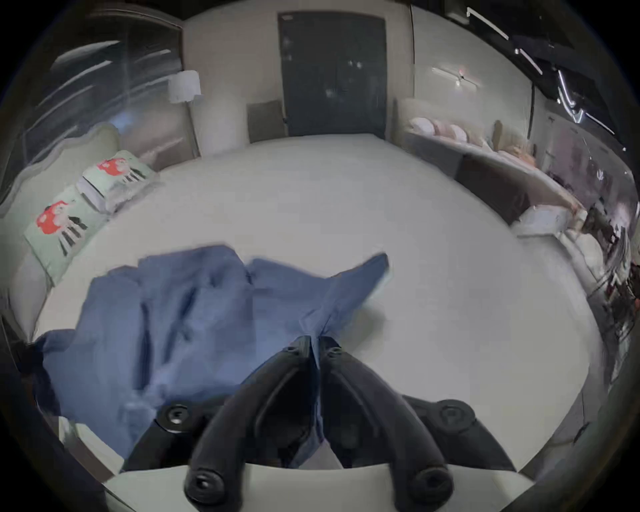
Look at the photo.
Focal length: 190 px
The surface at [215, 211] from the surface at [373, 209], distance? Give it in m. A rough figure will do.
around 0.34m

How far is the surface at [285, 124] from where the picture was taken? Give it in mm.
around 1614mm

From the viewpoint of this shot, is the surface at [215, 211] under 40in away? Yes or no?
yes

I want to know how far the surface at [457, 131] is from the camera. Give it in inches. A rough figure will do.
around 71in

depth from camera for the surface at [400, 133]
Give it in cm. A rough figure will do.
around 216cm

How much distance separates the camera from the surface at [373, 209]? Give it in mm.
around 344mm

